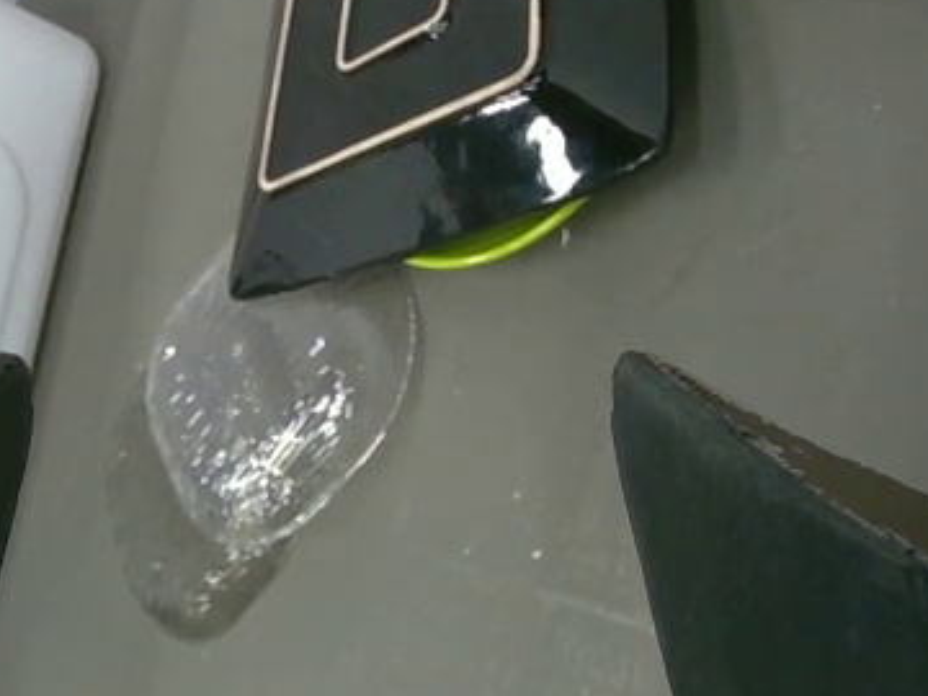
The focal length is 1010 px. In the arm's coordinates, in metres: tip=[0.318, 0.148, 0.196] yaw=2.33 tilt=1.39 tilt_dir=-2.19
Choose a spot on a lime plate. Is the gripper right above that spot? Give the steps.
Lime plate: at (501, 230)
Spot straight below the gripper: (844, 513)
Offset right in the picture ≈ -0.084 m
Offset up in the picture ≈ 0.102 m
Picture right, in the arm's axes = (cos(yaw), sin(yaw)) = (cos(2.33), sin(2.33)) = (-0.688, 0.725)
Picture up, in the arm's axes = (-sin(yaw), cos(yaw)) = (-0.725, -0.688)
Move = offset right · picture right + offset up · picture up = -0.084 · (-0.688, 0.725) + 0.102 · (-0.725, -0.688) = (-0.016, -0.131) m
Target = tip + move = (0.318, 0.148) + (-0.016, -0.131) = (0.302, 0.017) m
Length of the move = √((-0.016)² + (-0.131)²) = 0.132 m
Lined up (within 0.02 m)? 0.132 ≥ 0.02, so no
